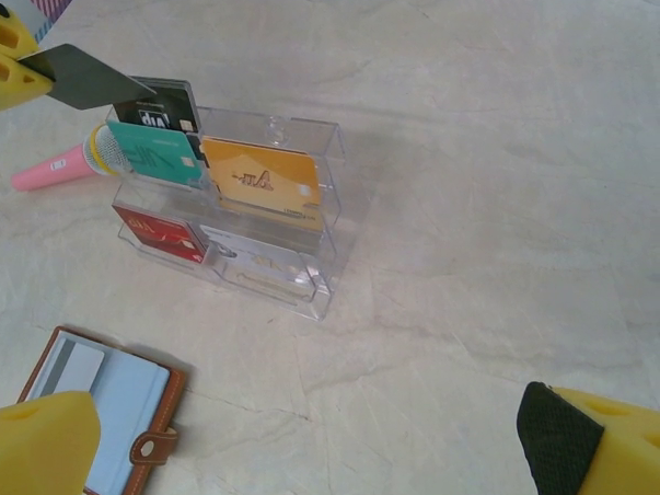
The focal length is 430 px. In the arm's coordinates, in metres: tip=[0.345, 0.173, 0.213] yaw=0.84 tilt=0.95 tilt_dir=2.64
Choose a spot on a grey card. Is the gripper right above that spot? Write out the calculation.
Grey card: at (85, 79)
Where the gripper would land: (411, 443)
Offset right in the image ≈ -0.153 m
Offset up in the image ≈ 0.199 m
Image right, in the arm's axes = (cos(yaw), sin(yaw)) = (cos(0.84), sin(0.84)) = (0.667, 0.745)
Image up, in the arm's axes = (-sin(yaw), cos(yaw)) = (-0.745, 0.667)
Move = offset right × image right + offset up × image up = -0.153 × (0.667, 0.745) + 0.199 × (-0.745, 0.667) = (-0.250, 0.019) m
Target = tip + move = (0.345, 0.173) + (-0.250, 0.019) = (0.095, 0.192) m
Distance to move = √((-0.250)² + 0.019²) = 0.251 m
Lined up (within 0.02 m)? 0.251 ≥ 0.02, so no
